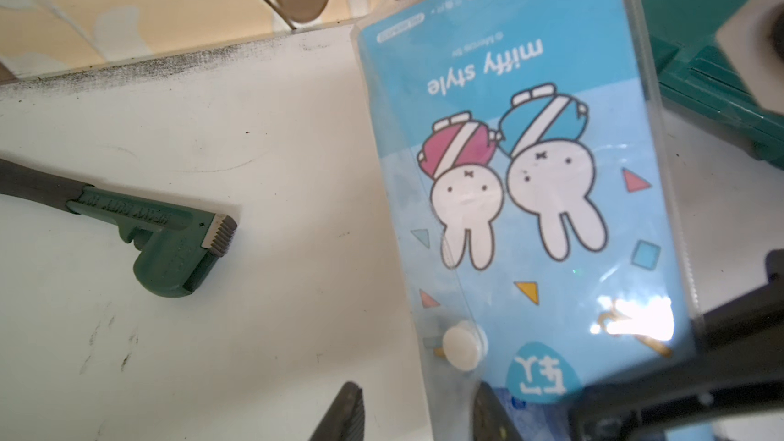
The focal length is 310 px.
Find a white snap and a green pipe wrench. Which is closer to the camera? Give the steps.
White snap: at (460, 346), depth: about 10.0 cm
Green pipe wrench: at (168, 244), depth: about 21.5 cm
Compare the depths: 10.0 < 21.5
Answer: white snap
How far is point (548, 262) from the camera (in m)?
0.093
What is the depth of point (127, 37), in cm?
31.5
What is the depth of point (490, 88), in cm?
9.8
